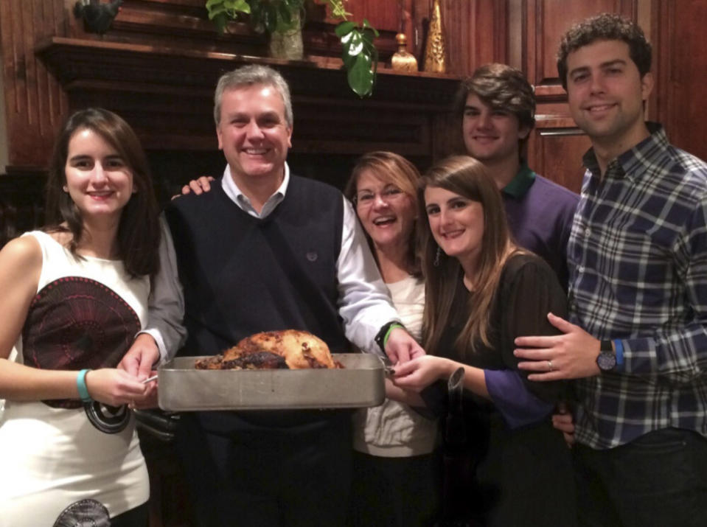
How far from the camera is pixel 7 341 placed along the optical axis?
4.84ft

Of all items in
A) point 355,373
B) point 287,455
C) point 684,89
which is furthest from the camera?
point 684,89

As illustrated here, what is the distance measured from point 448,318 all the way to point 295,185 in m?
0.54

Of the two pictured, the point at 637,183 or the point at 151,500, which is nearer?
the point at 637,183

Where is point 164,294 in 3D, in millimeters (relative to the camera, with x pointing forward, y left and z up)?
(1727, 462, -75)

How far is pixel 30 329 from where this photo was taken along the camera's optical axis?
1.52 m

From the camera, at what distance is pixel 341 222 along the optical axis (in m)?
1.89

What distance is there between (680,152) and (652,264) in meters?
0.28

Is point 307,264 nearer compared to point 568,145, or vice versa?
point 307,264

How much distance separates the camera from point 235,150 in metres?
1.77

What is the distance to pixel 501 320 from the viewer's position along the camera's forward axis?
1.61 metres

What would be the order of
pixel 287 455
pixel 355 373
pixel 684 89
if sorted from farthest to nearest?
pixel 684 89, pixel 287 455, pixel 355 373

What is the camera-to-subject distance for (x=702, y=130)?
9.96ft

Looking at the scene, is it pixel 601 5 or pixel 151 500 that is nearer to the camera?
pixel 151 500

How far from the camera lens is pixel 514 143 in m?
2.19

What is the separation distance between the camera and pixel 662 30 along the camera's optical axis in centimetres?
309

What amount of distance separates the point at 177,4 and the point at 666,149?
190 centimetres

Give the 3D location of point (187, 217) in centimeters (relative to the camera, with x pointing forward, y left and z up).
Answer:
(182, 43, 12)

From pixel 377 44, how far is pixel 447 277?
178cm

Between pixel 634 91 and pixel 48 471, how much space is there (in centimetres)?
155

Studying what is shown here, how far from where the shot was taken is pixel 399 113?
3.26 m

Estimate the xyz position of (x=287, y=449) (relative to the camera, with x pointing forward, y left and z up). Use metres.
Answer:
(1.70, 0.16, -0.45)

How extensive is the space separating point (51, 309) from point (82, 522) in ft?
1.47
